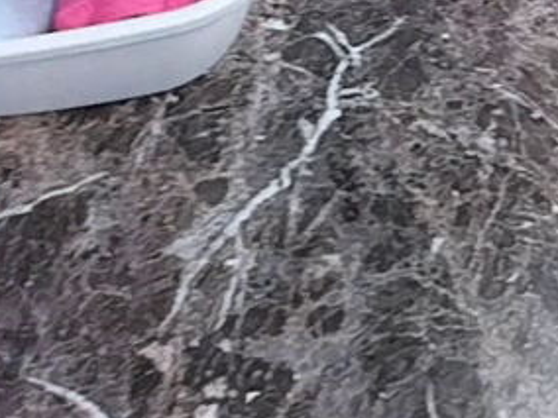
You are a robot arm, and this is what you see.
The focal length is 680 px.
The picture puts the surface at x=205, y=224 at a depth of 32 cm.
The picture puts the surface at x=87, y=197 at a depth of 33 cm.
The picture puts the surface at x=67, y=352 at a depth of 29 cm.
